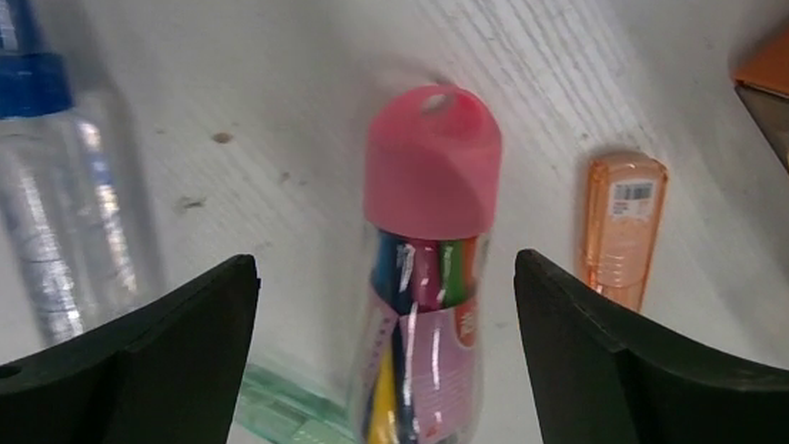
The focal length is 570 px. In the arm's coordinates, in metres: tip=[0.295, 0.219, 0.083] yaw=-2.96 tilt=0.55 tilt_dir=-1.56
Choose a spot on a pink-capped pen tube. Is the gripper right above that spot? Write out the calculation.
Pink-capped pen tube: pixel (424, 273)
Where the gripper would land: (380, 233)
Error right in the picture ≈ 0.013 m
Error up in the picture ≈ -0.014 m
Picture right, in the arm's axes = (cos(yaw), sin(yaw)) = (cos(-2.96), sin(-2.96)) = (-0.984, -0.181)
Picture up, in the arm's axes = (-sin(yaw), cos(yaw)) = (0.181, -0.984)
Move = error right × picture right + error up × picture up = 0.013 × (-0.984, -0.181) + (-0.014) × (0.181, -0.984) = (-0.015, 0.011) m
Target = tip + move = (0.295, 0.219) + (-0.015, 0.011) = (0.280, 0.230) m
Length of the move = √((-0.015)² + 0.011²) = 0.019 m
Lined up (within 0.02 m)? 0.019 < 0.02, so yes
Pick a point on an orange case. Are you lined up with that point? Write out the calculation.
Orange case: pixel (624, 227)
Where the gripper would land: (380, 233)
Error right in the picture ≈ 0.088 m
Error up in the picture ≈ -0.013 m
Picture right, in the arm's axes = (cos(yaw), sin(yaw)) = (cos(-2.96), sin(-2.96)) = (-0.984, -0.181)
Picture up, in the arm's axes = (-sin(yaw), cos(yaw)) = (0.181, -0.984)
Move = error right × picture right + error up × picture up = 0.088 × (-0.984, -0.181) + (-0.013) × (0.181, -0.984) = (-0.089, -0.003) m
Target = tip + move = (0.295, 0.219) + (-0.089, -0.003) = (0.206, 0.216) m
Length of the move = √((-0.089)² + (-0.003)²) = 0.089 m
Lined up (within 0.02 m)? 0.089 ≥ 0.02, so no
